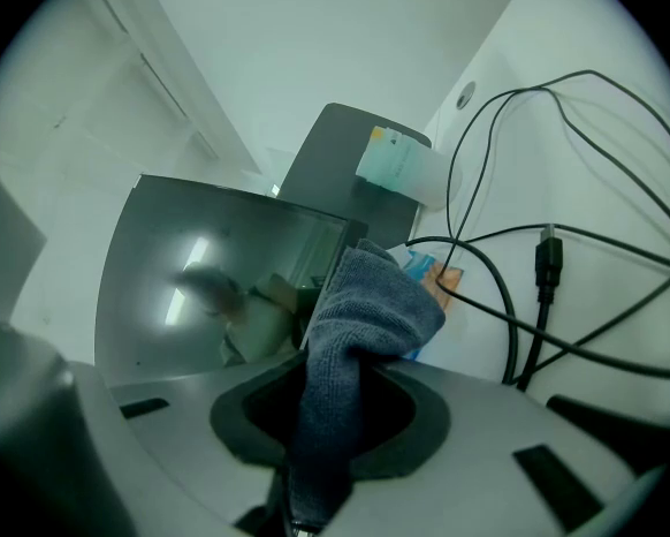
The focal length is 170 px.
Question: Estimate the distance from the camera to point (246, 131).
Answer: About 62.6 inches

Question: Estimate the distance from the camera to point (205, 143).
Answer: About 85.6 inches

Question: Estimate the distance from the camera to point (185, 273).
Answer: About 5.4 inches

